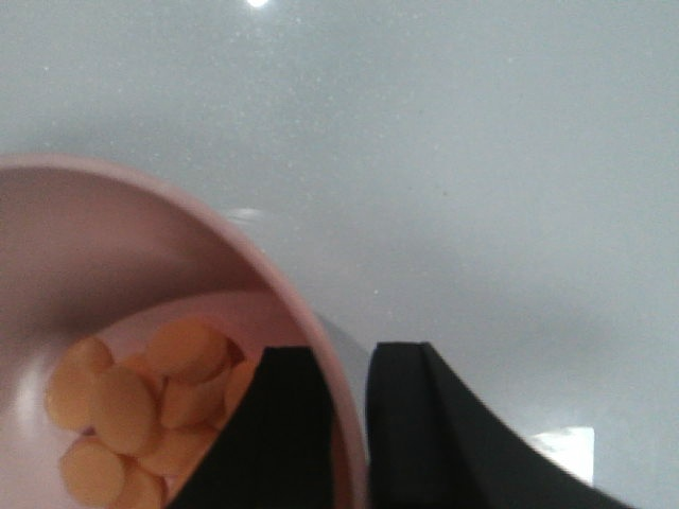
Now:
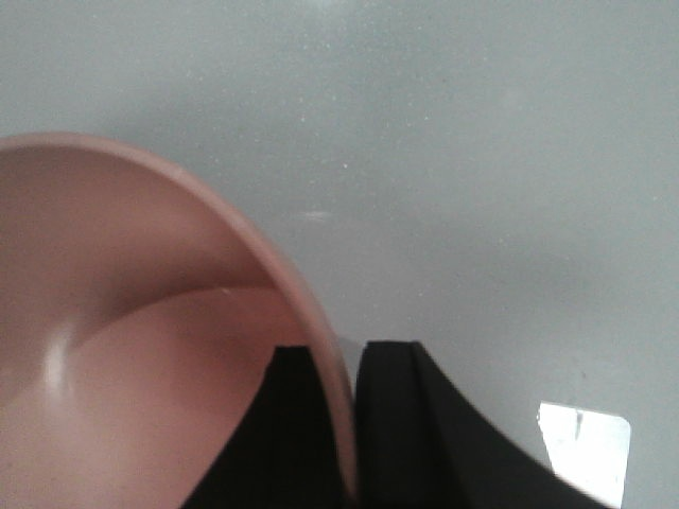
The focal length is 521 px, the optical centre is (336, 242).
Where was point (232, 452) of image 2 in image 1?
on the gripper
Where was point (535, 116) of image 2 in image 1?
[562, 223]
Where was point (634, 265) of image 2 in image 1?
out of view
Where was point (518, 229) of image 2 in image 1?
[553, 373]
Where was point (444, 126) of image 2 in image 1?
[445, 239]
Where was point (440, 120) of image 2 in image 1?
[440, 231]
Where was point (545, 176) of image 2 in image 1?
[582, 302]
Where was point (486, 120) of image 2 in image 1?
[500, 230]
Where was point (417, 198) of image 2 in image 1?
[418, 336]
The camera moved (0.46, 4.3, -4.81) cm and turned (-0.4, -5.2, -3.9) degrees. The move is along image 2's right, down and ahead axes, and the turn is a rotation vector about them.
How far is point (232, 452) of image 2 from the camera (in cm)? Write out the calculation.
Match in image 1: it moves with the camera, so can't triangulate
Estimated depth ~ 7.8 cm
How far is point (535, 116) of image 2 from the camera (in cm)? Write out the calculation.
Match in image 1: (562, 223)
Lens distortion: small
Without the rotation = (562, 223) rotated by (0.4, 5.2, 3.9) degrees = (622, 236)
Disparity in y = 236 - 116 = 120 px
Pixels from centre = 236 - 242 = -6 px
Depth = (focal length * move down - pixels from centre * move ahead) / disparity = (521 * 4.3 - (-6) * (-4.81)) / 120 = (2240.3 - 28.86) / 120 = 2211.44 / 120 = 18.4 cm
